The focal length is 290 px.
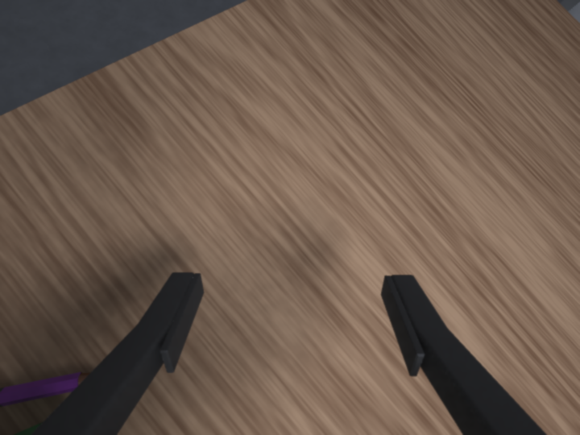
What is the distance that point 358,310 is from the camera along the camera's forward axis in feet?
0.574

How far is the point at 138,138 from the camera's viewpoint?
0.570 feet

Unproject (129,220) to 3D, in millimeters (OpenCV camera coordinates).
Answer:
(-88, 2, 161)

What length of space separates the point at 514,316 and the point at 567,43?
0.285 m

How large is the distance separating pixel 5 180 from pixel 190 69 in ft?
0.395

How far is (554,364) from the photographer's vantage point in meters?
0.194

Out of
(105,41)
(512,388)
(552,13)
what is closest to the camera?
(512,388)

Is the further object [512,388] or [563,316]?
[563,316]

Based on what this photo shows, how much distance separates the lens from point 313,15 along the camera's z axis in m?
0.229

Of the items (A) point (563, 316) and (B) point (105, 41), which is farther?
(B) point (105, 41)

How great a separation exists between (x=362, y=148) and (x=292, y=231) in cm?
7.9

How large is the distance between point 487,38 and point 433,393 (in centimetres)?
29.8

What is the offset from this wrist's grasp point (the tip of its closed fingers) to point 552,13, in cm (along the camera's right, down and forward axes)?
(26.6, -23.5, 17.7)

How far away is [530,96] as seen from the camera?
0.258 meters

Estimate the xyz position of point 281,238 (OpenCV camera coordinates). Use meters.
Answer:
(-0.005, 0.012, 0.176)

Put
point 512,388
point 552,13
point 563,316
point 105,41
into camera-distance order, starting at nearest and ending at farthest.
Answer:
point 512,388
point 563,316
point 552,13
point 105,41

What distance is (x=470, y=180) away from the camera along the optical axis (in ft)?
0.720

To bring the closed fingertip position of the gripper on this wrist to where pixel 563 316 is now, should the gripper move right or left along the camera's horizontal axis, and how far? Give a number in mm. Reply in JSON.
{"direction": "right", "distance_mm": 190}

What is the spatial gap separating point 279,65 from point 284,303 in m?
0.162

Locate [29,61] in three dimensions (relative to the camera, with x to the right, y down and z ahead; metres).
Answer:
(-0.902, -0.539, 1.018)

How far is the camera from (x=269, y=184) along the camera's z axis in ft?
0.603

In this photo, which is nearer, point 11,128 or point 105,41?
point 11,128

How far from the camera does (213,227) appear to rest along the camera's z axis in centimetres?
17.0

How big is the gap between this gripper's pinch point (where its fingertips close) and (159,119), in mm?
132

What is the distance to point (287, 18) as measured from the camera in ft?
0.731

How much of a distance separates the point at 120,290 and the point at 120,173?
0.212ft

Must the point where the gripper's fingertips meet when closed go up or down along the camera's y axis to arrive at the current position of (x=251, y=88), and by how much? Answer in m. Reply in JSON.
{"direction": "up", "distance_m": 0.115}
